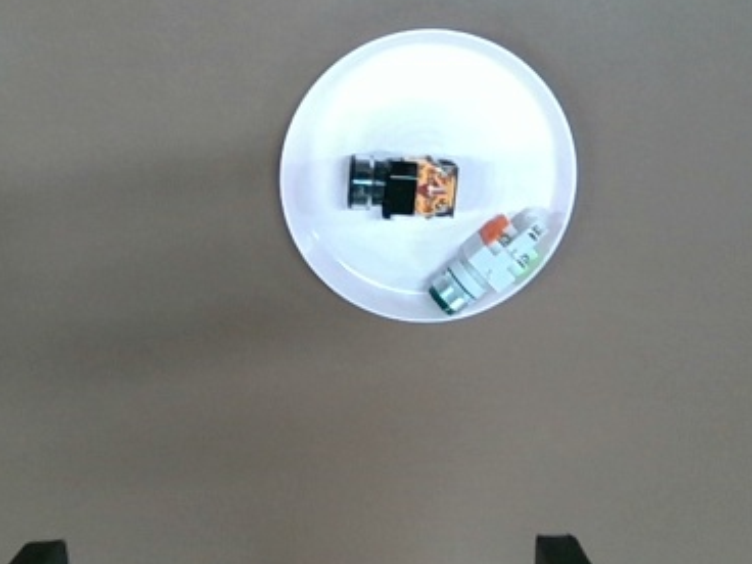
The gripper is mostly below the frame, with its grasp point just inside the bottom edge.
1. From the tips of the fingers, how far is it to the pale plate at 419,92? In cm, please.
~37.3 centimeters
